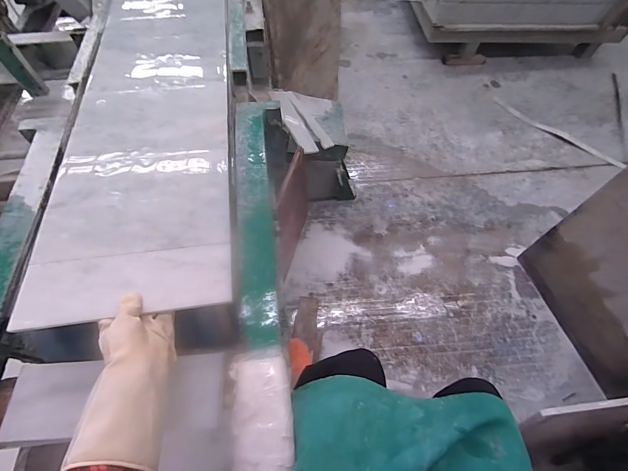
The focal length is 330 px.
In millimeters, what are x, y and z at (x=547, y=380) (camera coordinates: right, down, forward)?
(794, 494, 1113)

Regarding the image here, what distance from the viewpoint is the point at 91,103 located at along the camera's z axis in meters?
0.685

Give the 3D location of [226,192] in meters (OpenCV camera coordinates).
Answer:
(-0.155, -0.076, 0.581)

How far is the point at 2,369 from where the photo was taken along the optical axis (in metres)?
0.520

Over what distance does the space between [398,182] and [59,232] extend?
4.311ft

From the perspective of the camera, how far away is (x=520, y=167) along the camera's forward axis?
1.546m

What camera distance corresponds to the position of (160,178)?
587mm

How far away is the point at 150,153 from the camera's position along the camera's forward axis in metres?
0.630

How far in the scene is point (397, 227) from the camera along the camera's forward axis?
1.413 metres

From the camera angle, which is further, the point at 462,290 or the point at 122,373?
the point at 462,290

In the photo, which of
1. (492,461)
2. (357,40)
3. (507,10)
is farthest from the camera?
(357,40)

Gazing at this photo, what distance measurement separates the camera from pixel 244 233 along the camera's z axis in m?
0.552

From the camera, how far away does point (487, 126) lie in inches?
66.72

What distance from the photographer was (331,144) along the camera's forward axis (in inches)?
46.19

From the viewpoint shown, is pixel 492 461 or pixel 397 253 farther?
pixel 397 253

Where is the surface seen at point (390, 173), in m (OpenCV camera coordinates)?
(0.370, -0.296, 1.577)

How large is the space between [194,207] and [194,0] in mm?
698

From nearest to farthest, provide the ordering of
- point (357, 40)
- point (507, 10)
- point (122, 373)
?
point (122, 373) → point (507, 10) → point (357, 40)

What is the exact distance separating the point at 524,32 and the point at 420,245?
1.516 meters

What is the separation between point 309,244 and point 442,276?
1.780 ft

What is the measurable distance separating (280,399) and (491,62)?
241.8cm

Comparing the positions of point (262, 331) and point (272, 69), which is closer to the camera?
point (262, 331)

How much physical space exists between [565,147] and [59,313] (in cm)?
203.3
